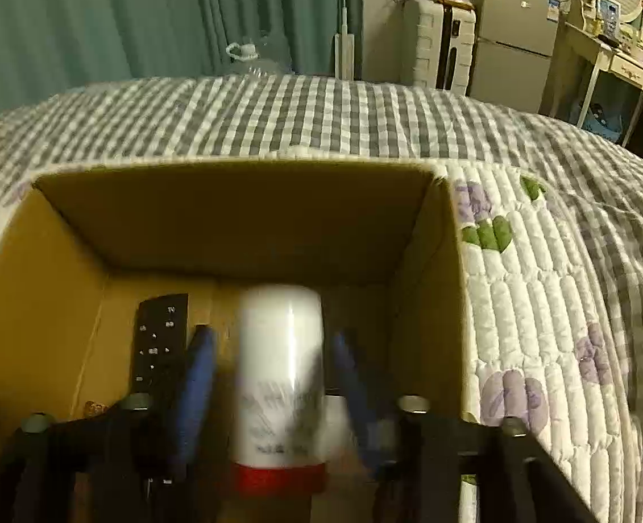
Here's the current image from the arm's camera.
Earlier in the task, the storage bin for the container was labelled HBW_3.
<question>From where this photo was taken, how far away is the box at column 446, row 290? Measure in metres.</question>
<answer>0.125</answer>
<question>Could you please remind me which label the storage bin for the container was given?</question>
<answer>HBW_3</answer>
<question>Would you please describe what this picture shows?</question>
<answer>A gripper holds a white cylindrical container with a red end over an open cardboard box on a bed with checked and quilted covers.</answer>
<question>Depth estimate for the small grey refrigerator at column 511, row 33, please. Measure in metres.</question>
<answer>1.122</answer>
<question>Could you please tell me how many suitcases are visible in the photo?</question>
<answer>One suitcase</answer>
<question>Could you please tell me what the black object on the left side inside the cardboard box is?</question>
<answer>It is a black remote control.</answer>
